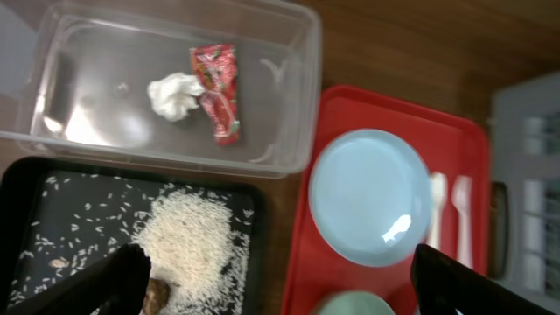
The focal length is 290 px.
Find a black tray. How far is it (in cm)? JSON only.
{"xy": [31, 198], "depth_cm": 30.9}
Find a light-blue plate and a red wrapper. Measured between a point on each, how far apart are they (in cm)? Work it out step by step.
Light-blue plate: at (370, 195), depth ≈ 40.0 cm
Red wrapper: at (213, 59), depth ≈ 36.5 cm
Gap in the image plane ≈ 27.9 cm
Depth gap = 40.0 - 36.5 = 3.5 cm
Total distance = √(gap in the image plane² + depth gap²) = √(27.9² + 3.5²) = 28.1 cm
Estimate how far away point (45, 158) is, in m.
0.30
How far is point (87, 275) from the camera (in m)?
0.07
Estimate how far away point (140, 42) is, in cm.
36.0
